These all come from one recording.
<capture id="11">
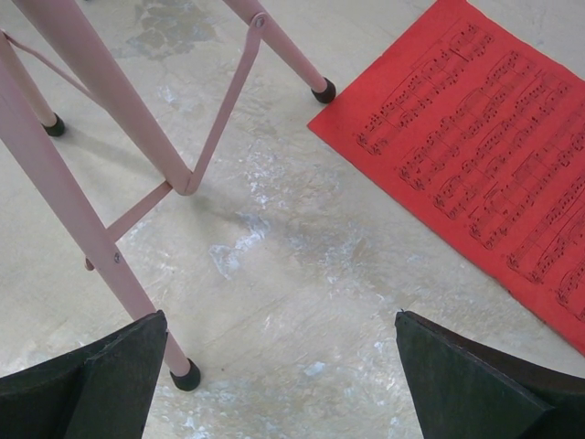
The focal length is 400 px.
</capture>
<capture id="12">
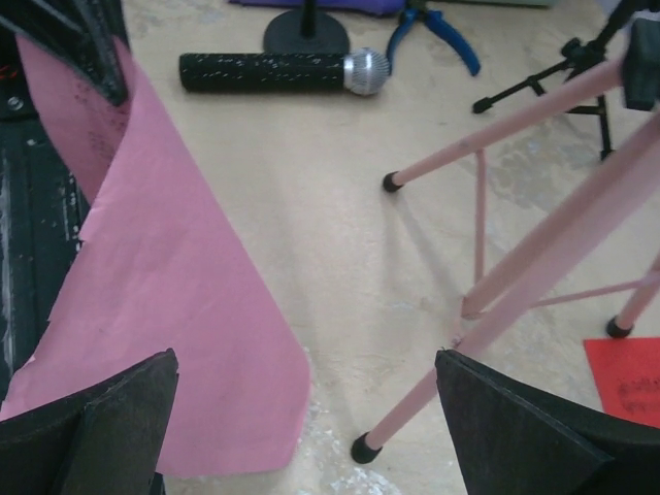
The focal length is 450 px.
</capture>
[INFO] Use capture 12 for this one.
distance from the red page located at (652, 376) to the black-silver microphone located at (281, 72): 47.6 centimeters.
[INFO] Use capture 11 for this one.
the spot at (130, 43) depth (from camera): 40.1 centimeters.
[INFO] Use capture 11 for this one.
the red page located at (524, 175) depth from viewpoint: 34.1 centimeters.
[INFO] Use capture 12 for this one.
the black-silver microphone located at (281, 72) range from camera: 49.7 centimeters.
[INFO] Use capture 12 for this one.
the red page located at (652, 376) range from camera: 41.4 centimeters.
